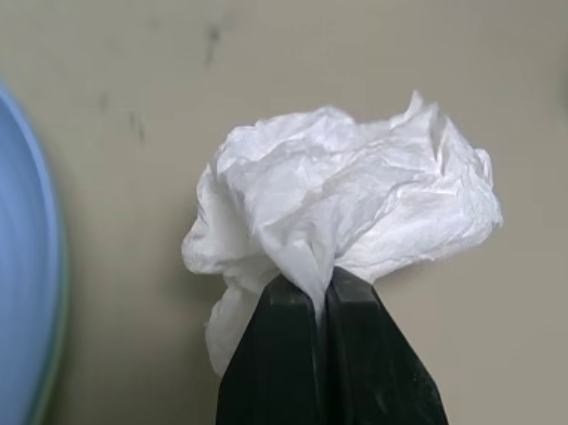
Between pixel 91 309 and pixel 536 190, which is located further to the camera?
pixel 536 190

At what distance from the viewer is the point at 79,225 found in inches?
6.82

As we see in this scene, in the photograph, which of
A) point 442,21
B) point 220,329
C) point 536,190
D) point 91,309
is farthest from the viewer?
point 442,21

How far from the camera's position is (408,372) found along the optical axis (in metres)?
0.09

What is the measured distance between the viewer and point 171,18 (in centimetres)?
22.0

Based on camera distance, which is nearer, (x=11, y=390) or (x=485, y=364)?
(x=11, y=390)

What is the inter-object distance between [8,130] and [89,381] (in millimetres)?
70

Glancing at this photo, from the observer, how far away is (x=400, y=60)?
216mm

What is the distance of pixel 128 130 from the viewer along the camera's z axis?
0.19m

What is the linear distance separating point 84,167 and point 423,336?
0.378ft

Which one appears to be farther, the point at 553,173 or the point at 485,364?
the point at 553,173

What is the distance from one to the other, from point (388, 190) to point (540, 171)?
0.09 meters

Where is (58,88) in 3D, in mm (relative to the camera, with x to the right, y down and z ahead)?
(-76, -42, 200)

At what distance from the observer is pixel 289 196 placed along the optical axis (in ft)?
0.40

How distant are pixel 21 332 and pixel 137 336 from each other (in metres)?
0.03

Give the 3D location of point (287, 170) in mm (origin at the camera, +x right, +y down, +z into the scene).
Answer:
(1, -9, 124)

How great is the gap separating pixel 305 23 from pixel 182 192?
0.282ft

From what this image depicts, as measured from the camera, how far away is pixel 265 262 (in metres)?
0.12

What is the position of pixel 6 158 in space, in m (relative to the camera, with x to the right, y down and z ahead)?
(-0.073, -0.014, 0.152)

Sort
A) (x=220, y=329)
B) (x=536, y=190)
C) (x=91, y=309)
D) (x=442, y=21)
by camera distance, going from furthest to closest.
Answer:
1. (x=442, y=21)
2. (x=536, y=190)
3. (x=91, y=309)
4. (x=220, y=329)

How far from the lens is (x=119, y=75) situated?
0.20 meters

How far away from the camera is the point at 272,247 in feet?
0.37

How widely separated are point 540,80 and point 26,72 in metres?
0.18
